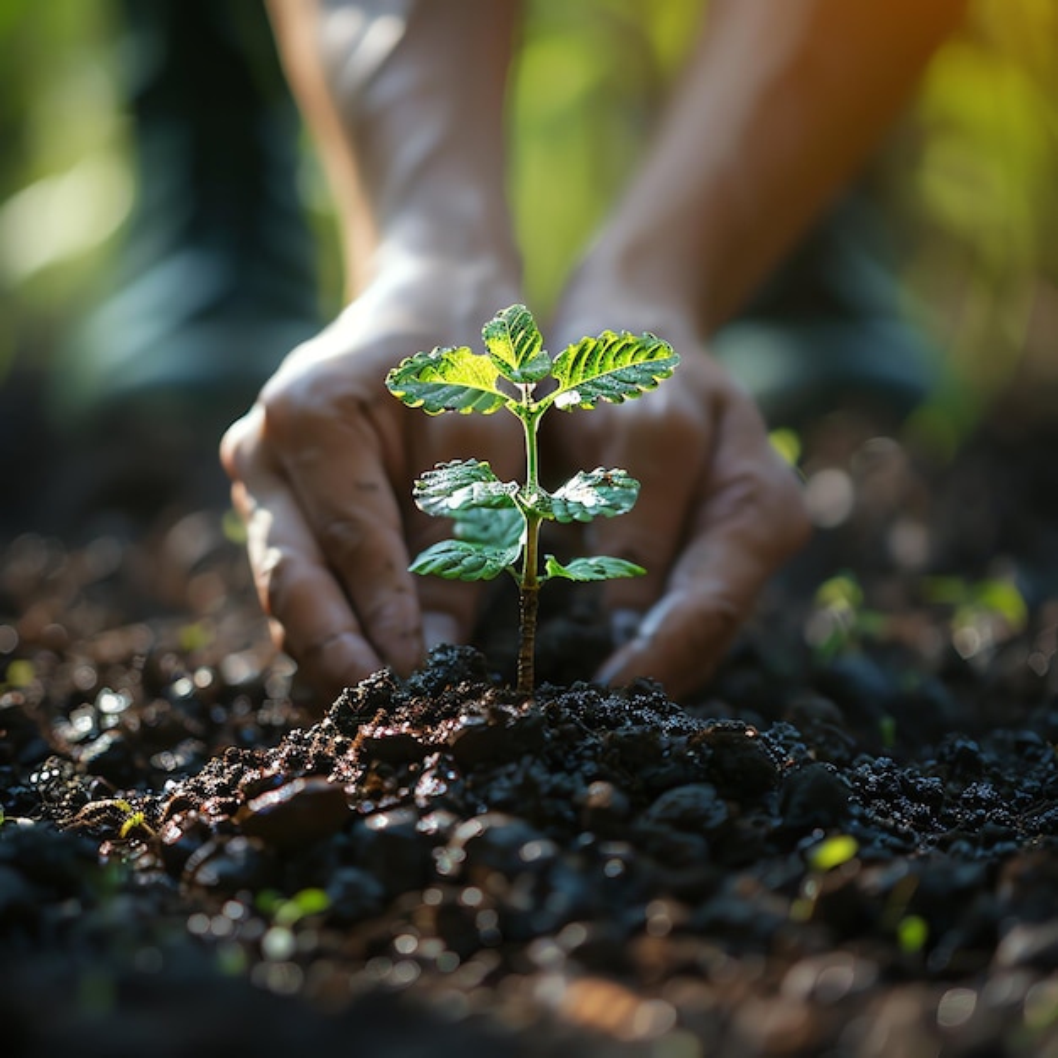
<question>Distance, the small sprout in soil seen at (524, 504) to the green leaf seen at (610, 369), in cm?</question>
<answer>5.8</answer>
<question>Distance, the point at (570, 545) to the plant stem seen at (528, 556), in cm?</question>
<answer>18.7</answer>
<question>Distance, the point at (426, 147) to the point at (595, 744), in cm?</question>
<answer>40.7</answer>
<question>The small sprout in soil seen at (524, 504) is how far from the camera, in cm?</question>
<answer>72.8</answer>
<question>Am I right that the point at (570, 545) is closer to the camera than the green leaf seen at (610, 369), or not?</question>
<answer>No.</answer>
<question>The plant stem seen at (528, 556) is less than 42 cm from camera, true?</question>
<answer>No.</answer>
